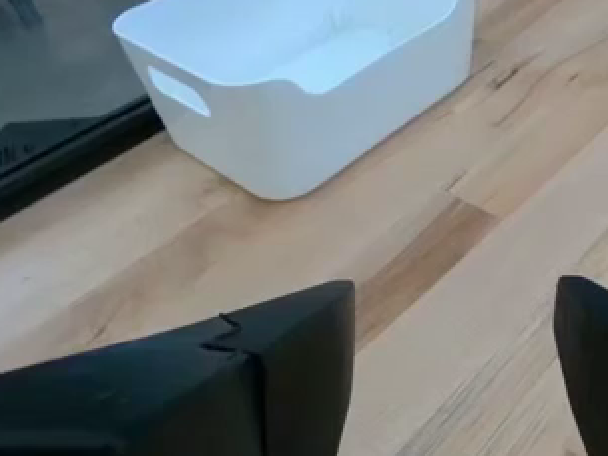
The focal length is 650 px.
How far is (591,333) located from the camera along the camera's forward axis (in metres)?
0.085

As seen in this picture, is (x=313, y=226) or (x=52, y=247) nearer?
(x=313, y=226)

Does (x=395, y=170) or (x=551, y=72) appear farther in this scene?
(x=551, y=72)

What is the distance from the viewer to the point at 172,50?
0.415 m

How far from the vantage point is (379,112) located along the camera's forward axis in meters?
0.374

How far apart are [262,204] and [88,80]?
7.452ft

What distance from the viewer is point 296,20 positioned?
471 mm

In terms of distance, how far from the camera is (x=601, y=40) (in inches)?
17.03

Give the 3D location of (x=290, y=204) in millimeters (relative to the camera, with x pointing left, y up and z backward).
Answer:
(6, 14, -366)

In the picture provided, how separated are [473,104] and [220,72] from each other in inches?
6.79

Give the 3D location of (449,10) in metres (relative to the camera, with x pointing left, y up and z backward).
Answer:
(-0.088, 0.132, -0.377)

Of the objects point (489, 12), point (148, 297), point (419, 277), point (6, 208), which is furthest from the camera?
point (489, 12)

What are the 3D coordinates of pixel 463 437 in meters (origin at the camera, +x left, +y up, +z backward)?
(-0.061, -0.080, -0.244)

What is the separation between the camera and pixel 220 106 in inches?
13.05

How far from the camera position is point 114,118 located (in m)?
0.431

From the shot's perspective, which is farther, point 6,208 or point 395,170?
point 6,208

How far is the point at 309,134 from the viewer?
0.343 meters

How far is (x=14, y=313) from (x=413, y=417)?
209mm

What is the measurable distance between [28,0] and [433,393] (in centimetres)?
319.2

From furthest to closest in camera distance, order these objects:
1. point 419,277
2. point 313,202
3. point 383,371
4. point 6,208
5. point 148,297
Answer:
point 6,208
point 313,202
point 148,297
point 419,277
point 383,371

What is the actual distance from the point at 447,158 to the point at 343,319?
11.46 inches

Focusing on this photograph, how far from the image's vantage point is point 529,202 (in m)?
0.329

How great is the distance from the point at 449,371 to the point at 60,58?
265.2 centimetres
